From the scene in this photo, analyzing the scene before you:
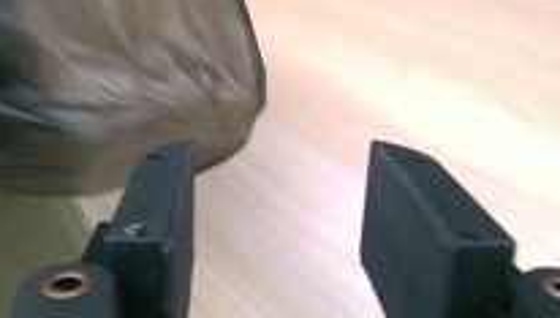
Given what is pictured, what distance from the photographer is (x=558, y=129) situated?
0.333 metres

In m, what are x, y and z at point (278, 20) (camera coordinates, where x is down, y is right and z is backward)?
(-0.103, -0.002, -0.440)

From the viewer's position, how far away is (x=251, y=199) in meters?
0.333

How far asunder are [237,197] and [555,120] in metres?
0.179

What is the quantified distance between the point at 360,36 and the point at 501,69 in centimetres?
9.4

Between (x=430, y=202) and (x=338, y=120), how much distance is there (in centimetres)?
28.1

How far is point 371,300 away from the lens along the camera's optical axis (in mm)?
283

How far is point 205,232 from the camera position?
0.324 metres

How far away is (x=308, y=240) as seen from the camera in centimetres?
31.0

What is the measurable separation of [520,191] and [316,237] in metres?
0.104

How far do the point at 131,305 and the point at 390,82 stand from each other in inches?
12.72

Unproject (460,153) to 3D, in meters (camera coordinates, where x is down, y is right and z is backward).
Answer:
(-0.003, 0.097, -0.332)

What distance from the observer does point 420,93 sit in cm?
36.7

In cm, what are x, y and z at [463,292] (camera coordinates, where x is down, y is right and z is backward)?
(1.6, 2.2, -7.5)

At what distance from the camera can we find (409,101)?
1.194 feet

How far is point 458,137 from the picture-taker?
13.38 inches

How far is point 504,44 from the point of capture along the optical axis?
0.383 m

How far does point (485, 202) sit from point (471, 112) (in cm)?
6.3

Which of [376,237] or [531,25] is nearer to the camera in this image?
[376,237]

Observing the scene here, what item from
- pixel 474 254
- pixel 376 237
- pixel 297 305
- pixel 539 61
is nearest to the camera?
pixel 474 254

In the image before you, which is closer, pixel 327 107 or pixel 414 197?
pixel 414 197

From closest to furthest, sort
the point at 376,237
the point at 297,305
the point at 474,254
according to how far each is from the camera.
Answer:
the point at 474,254 → the point at 376,237 → the point at 297,305
